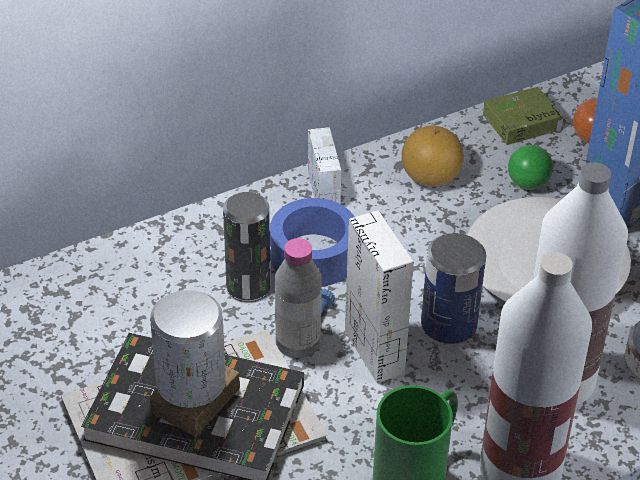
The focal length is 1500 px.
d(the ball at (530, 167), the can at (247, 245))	0.40 meters
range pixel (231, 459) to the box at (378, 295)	0.23 meters
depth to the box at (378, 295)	1.60 meters
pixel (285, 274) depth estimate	1.64 meters
